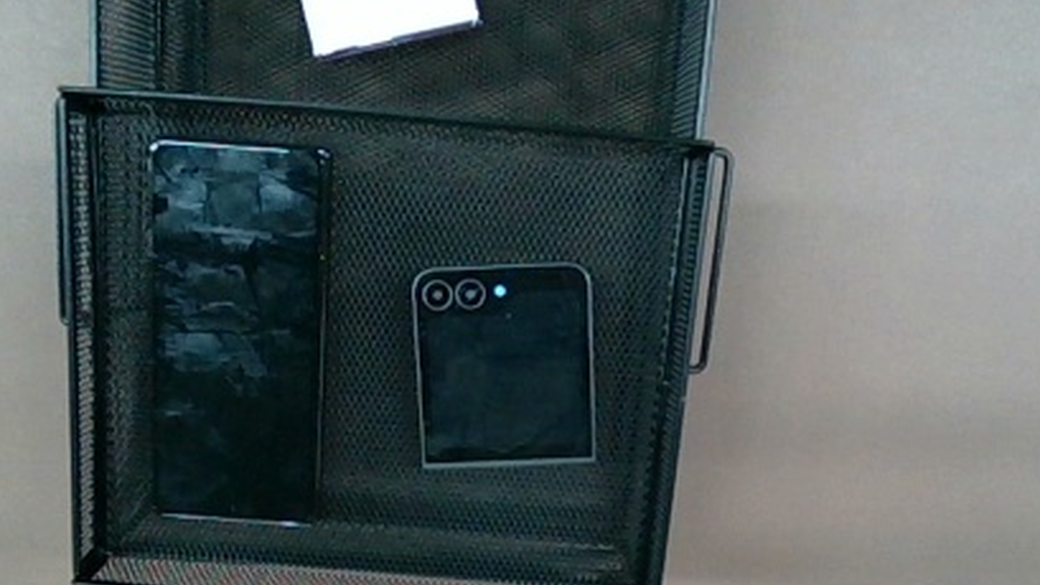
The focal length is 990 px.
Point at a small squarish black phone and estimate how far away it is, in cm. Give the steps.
Pixel: (499, 329)
Endpoints: (501, 265), (508, 466)
Size in the image = sqrt((508 - 501)^2 + (466 - 265)^2) = 201 px
Actual size ≈ 10.2 cm
Depth = focal length * actual size / size in the image = 990 * 10.2 / 201 = 50.2 cm
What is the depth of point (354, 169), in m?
0.445
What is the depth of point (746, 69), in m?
0.507
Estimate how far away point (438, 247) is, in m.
0.470
